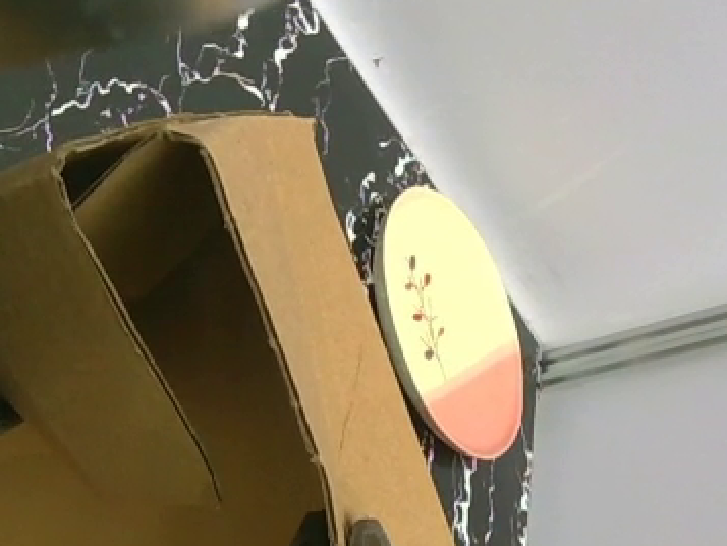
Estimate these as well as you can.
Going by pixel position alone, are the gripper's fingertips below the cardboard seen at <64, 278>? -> Yes.
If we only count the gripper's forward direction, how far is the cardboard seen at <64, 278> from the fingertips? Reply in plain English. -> The along-axis distance from the fingertips to the cardboard seen at <64, 278> works out to 11 mm.
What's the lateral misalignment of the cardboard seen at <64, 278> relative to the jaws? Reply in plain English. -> Laterally, the cardboard seen at <64, 278> lies away from the gripper tips by 42 mm left.
